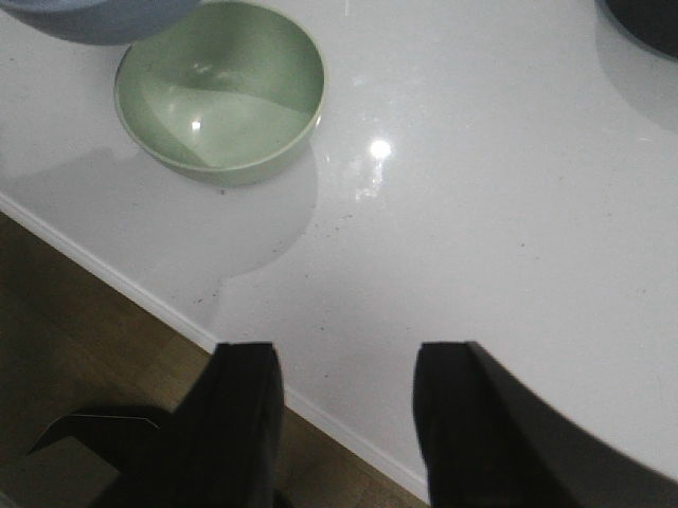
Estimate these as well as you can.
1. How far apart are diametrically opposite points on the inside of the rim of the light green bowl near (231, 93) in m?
0.12
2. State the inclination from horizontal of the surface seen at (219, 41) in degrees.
59
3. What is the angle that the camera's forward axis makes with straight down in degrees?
21
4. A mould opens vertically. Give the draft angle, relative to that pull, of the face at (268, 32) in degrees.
20
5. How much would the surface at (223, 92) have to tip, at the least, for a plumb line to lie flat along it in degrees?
79
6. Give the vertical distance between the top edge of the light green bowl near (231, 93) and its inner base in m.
0.05
